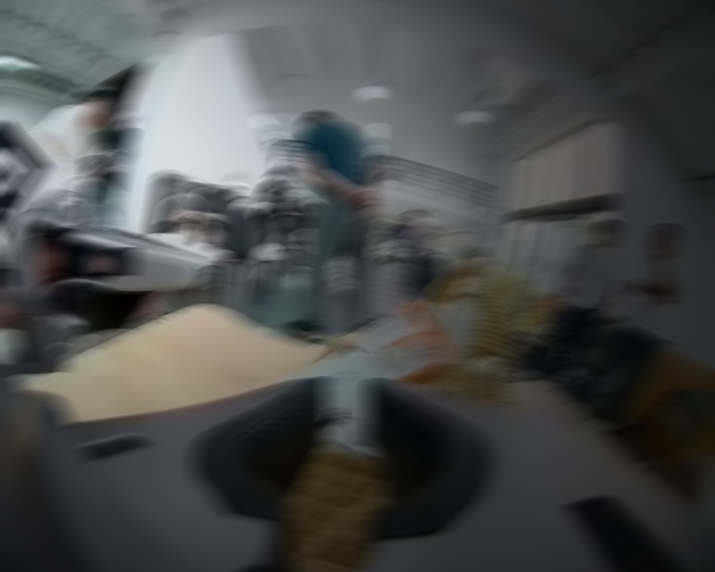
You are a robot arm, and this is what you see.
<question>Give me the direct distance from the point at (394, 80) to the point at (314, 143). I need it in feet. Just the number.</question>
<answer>17.3</answer>
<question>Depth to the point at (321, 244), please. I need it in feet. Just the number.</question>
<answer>4.2</answer>
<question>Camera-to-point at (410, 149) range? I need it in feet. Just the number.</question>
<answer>17.1</answer>
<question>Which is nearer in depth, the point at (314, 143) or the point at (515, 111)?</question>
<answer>point at (314, 143)</answer>
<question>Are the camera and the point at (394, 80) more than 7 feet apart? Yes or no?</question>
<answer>yes</answer>
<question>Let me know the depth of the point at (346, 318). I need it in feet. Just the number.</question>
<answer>6.9</answer>
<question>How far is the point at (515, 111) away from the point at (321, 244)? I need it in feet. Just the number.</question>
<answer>19.0</answer>
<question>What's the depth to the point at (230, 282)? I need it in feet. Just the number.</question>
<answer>6.7</answer>
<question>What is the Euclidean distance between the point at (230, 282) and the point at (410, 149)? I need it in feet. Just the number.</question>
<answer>18.7</answer>
